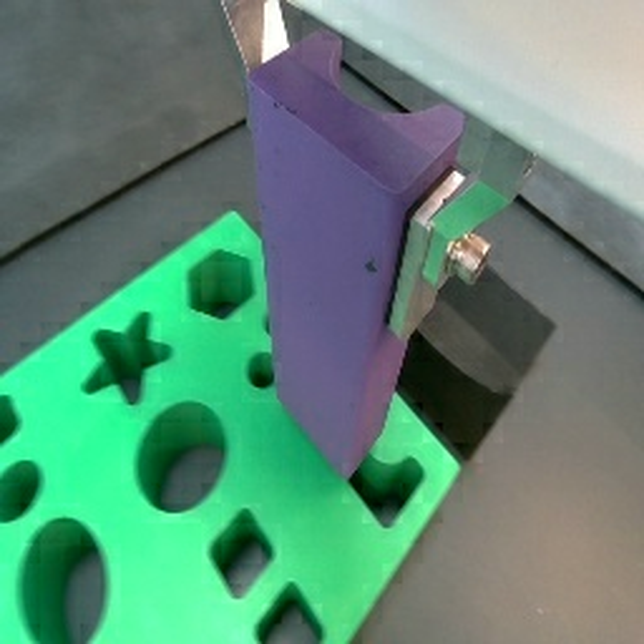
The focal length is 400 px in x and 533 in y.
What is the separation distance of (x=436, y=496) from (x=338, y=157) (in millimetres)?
170

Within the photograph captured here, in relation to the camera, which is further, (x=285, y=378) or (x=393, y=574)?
(x=393, y=574)

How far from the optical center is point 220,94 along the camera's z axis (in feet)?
1.456

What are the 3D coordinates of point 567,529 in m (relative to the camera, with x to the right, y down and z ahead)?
(0.174, 0.106, 0.268)

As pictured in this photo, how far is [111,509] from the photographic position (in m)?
0.211

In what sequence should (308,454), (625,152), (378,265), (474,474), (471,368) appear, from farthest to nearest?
(471,368)
(474,474)
(308,454)
(378,265)
(625,152)

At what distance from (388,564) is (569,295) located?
281 millimetres

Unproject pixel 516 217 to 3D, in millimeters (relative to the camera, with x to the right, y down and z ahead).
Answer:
(213, -85, 412)

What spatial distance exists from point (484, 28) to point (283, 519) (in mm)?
194

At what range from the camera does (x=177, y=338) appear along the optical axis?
26.2 cm

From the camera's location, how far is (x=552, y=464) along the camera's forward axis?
0.289 metres

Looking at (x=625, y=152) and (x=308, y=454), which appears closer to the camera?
(x=625, y=152)

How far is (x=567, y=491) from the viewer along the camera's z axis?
28.0 cm

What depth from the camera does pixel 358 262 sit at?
0.395 ft

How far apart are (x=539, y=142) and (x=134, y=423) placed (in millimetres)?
232

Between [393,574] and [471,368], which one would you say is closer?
[393,574]

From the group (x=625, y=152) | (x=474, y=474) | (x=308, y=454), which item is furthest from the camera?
(x=474, y=474)

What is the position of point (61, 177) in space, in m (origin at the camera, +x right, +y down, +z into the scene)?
(-0.236, -0.103, 0.364)

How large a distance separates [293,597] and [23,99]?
38.2 centimetres

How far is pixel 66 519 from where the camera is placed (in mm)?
209

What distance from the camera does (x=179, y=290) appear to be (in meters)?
0.280

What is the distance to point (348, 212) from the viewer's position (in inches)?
4.47

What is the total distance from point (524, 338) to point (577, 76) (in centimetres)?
28.6
